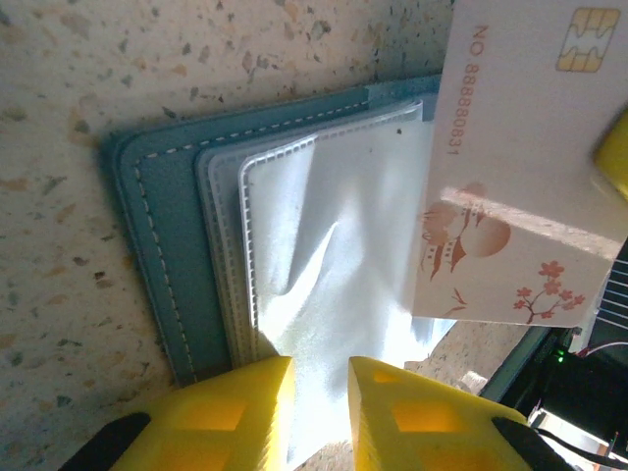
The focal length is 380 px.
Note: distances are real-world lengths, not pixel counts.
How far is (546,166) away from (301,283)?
63mm

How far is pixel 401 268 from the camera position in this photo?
0.107m

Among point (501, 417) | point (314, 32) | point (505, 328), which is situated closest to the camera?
point (501, 417)

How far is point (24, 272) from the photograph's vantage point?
0.058 meters

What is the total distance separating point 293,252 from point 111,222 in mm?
35

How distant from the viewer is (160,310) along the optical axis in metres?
0.073

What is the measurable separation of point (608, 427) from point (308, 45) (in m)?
0.394

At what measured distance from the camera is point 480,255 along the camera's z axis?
0.336ft

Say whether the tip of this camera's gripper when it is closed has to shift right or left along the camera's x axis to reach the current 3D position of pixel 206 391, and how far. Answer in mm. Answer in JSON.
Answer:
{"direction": "left", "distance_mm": 21}

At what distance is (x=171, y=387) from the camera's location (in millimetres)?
83

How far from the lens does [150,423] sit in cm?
6.0

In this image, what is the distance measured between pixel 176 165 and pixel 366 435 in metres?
0.056

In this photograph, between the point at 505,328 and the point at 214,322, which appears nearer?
the point at 214,322

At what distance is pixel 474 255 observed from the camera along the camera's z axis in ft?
0.337

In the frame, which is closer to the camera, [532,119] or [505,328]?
[532,119]

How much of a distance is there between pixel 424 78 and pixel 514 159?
0.035 meters

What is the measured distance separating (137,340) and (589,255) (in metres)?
0.110

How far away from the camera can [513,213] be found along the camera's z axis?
9.6 centimetres

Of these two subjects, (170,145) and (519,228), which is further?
(519,228)

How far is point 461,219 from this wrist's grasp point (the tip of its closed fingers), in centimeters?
5.3

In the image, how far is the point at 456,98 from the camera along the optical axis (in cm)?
8.4

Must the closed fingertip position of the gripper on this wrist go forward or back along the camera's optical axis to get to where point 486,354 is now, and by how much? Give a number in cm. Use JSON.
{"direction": "forward", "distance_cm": 15.1}

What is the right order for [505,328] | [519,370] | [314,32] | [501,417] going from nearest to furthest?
[501,417], [314,32], [505,328], [519,370]

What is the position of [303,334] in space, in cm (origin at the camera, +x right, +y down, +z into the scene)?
(-0.2, 2.4, 9.2)

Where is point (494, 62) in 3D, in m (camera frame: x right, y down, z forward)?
(0.038, -0.037, 0.080)

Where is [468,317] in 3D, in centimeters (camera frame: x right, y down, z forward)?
(4.6, 2.5, 11.3)

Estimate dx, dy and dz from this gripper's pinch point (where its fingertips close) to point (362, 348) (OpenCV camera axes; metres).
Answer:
(0.013, -0.002, 0.017)
